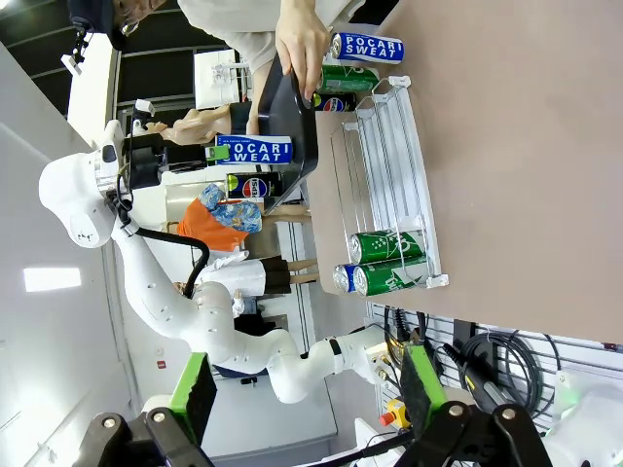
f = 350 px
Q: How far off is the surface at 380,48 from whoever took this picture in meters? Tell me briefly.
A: It's about 0.557m away.
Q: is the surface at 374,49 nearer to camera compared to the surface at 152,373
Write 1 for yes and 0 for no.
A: 1
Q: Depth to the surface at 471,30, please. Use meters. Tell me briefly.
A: About 0.410m.
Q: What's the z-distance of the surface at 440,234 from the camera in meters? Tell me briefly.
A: About 0.574m from the camera.
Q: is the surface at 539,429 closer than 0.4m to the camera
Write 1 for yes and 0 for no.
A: 0
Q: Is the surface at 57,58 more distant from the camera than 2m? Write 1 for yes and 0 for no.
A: 1
